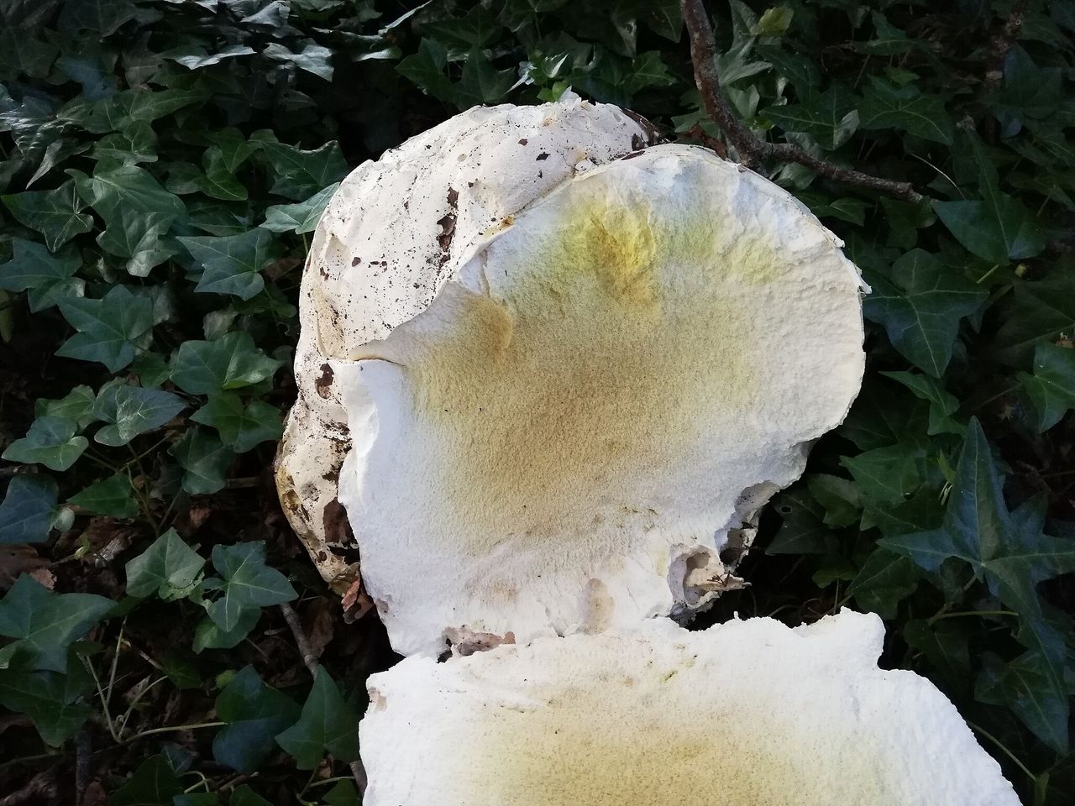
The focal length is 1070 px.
From the viewpoint of this photo, the plant stem at pixel (172, 730) is 0.481 m away.
The bare twig at pixel (300, 638) and the plant stem at pixel (172, 730) are 0.068 m apart.
Taking depth into account, the second mushroom piece at pixel (592, 402) and the ivy leaf at pixel (922, 309) are 0.156 m apart.
The z-distance from the camera to the bare twig at pixel (300, 638) is 0.502 m.
The ivy leaf at pixel (922, 309) appears at a camera distance of 0.469 m.
Of the spot at pixel (194, 194) and the second mushroom piece at pixel (592, 402), the one in front from the camera's view is the second mushroom piece at pixel (592, 402).
The real-world distance between the spot at pixel (28, 232) and the spot at pixel (652, 264) is approximately 0.340 m.
Taking depth into account, the spot at pixel (194, 194) and the spot at pixel (976, 410) are 0.408 m apart.
